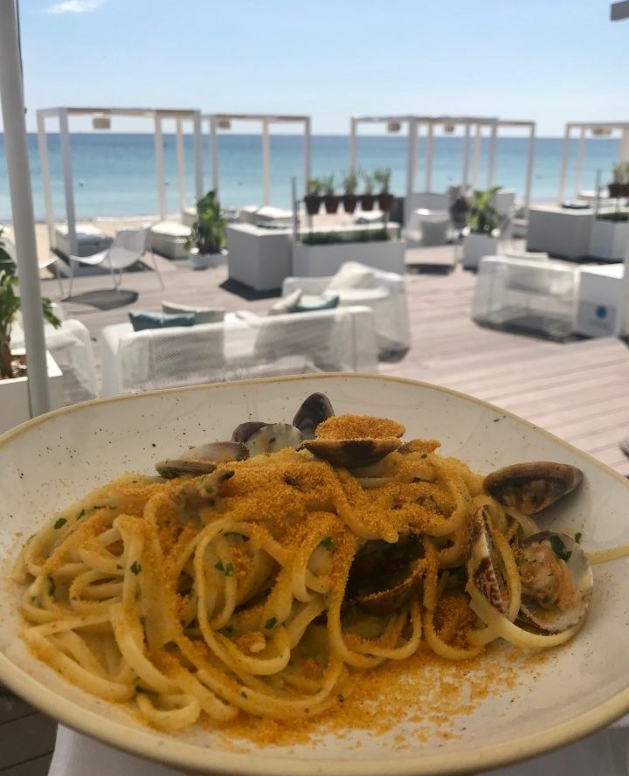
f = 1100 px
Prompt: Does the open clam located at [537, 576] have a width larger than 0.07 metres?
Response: no

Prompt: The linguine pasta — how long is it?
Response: 0.183 metres

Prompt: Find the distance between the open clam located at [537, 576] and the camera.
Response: 0.381 metres

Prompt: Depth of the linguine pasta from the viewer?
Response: 0.381 metres

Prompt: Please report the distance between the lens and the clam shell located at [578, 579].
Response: 0.373 metres

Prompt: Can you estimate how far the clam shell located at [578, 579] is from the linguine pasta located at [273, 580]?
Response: 0.104 metres

